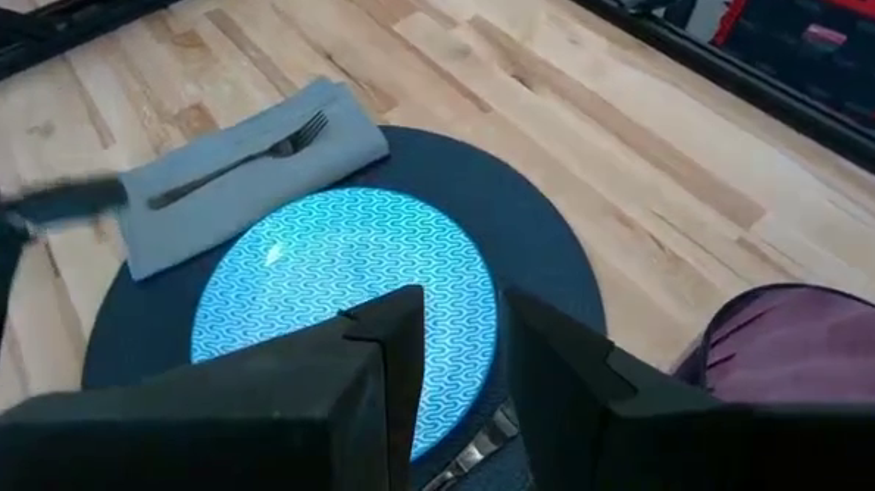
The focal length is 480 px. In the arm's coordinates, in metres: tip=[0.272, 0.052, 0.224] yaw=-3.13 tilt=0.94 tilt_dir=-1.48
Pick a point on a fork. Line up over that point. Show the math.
Fork: at (283, 149)
Going straight down, the gripper lands at: (476, 456)
Offset right in the picture: about -0.163 m
Offset up in the picture: about 0.260 m
Picture right, in the arm's axes = (cos(yaw), sin(yaw)) = (cos(-3.13), sin(-3.13)) = (-1.000, -0.012)
Picture up, in the arm's axes = (-sin(yaw), cos(yaw)) = (0.012, -1.000)
Move = offset right * picture right + offset up * picture up = -0.163 * (-1.000, -0.012) + 0.260 * (0.012, -1.000) = (0.166, -0.258) m
Goal = tip + move = (0.272, 0.052) + (0.166, -0.258) = (0.438, -0.206) m
Length of the move = sqrt(0.166^2 + (-0.258)^2) = 0.307 m
Already lined up (within 0.02 m)? 0.307 >= 0.02, so no
